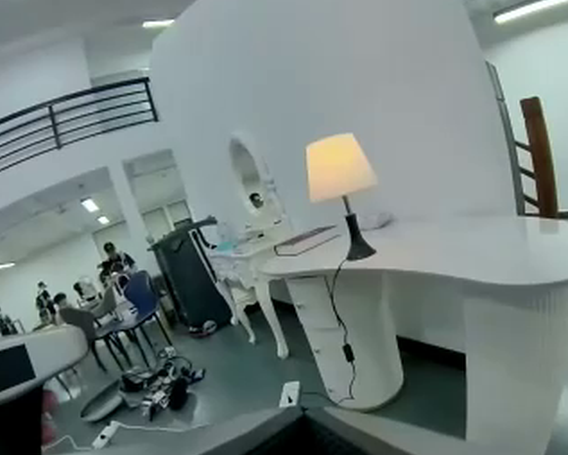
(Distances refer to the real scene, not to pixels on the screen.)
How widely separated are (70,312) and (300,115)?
2632 mm

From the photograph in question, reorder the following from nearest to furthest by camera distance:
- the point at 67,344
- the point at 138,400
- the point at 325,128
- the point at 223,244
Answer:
the point at 67,344, the point at 325,128, the point at 138,400, the point at 223,244

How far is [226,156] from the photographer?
93.58 inches

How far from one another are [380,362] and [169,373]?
166.5 cm

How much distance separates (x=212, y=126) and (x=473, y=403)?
104.60 inches

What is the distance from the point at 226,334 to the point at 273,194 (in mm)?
1376

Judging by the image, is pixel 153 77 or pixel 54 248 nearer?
pixel 153 77

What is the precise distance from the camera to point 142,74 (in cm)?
507.5

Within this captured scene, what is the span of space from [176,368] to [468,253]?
7.126 ft

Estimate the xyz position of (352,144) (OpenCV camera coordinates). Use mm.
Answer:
(186, -235, 742)

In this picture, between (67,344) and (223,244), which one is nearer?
(67,344)

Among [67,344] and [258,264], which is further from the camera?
[258,264]

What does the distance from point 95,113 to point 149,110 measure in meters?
0.816

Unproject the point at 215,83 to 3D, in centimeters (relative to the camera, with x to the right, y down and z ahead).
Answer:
(-55.9, -118.9, 214.4)

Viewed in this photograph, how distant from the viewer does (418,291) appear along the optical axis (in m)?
1.171

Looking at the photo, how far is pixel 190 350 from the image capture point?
2.265 metres

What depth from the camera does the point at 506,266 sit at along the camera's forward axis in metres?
0.425

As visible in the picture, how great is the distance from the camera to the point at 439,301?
3.542 ft

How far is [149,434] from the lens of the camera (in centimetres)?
125.0

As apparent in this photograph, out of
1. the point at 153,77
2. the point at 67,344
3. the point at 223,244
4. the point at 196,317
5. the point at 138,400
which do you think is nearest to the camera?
the point at 67,344

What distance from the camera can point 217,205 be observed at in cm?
292.6

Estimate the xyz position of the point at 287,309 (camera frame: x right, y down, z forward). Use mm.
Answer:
(30, 765, 2470)

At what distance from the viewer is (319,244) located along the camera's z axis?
1.218 m
